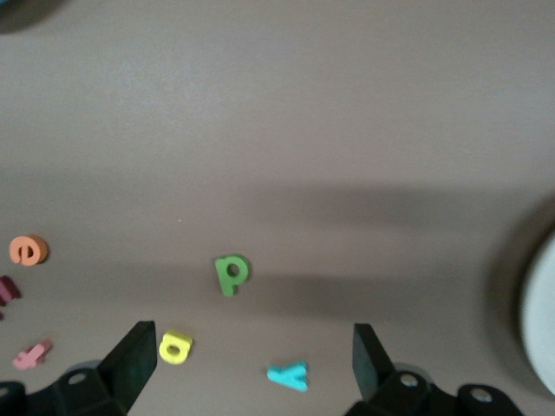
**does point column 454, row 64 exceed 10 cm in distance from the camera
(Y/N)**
Y

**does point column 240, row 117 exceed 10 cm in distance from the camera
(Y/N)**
Y

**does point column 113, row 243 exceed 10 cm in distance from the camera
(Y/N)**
Y

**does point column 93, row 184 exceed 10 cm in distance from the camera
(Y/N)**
Y

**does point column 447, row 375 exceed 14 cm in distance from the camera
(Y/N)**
Y

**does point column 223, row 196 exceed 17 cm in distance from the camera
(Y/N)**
Y

